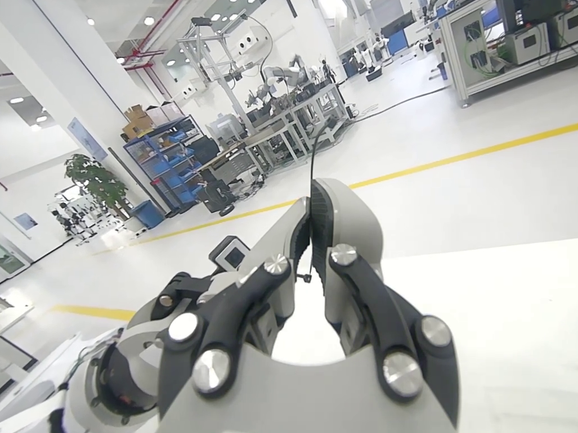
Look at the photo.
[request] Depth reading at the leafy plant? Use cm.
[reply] 453
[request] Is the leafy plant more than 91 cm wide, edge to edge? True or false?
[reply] False.
